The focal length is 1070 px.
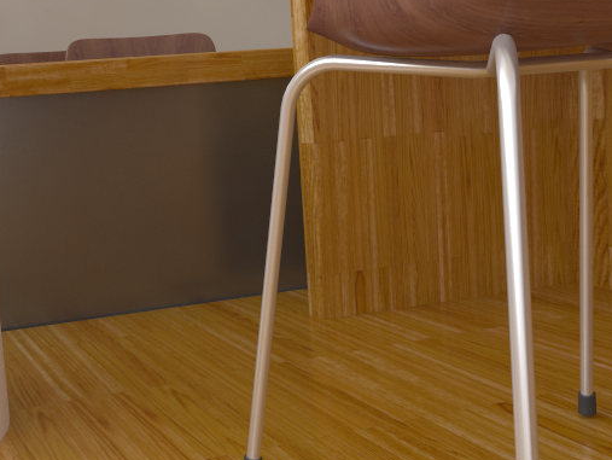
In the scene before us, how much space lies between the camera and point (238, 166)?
178 centimetres

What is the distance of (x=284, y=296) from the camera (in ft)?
5.87

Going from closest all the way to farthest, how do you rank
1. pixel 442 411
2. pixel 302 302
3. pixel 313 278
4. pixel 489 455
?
1. pixel 489 455
2. pixel 442 411
3. pixel 313 278
4. pixel 302 302

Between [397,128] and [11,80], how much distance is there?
0.59 m

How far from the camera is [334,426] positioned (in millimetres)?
1102

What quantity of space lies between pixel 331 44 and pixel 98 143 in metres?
0.41

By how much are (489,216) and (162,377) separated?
63cm

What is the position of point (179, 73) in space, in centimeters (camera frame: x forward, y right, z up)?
(172, -20, 25)

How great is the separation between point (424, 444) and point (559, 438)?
0.41 feet

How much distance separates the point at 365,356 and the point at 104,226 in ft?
1.77

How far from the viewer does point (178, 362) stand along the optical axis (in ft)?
4.56

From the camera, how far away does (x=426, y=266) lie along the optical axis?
5.45 feet

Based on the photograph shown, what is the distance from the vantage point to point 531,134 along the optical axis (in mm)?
1718

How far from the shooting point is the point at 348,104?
1579 mm

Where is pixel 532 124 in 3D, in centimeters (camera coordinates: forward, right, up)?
(172, 35, 16)

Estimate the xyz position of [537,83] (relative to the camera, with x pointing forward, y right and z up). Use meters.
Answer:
(1.71, 0.36, 0.23)

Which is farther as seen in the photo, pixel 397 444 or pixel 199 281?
pixel 199 281

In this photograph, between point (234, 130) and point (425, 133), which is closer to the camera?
point (425, 133)

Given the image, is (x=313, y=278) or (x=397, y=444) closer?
(x=397, y=444)

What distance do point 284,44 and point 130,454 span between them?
1275 cm

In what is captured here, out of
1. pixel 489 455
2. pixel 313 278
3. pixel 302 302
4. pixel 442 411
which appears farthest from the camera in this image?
pixel 302 302

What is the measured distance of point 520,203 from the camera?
59 cm

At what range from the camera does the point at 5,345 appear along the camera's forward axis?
1535 mm
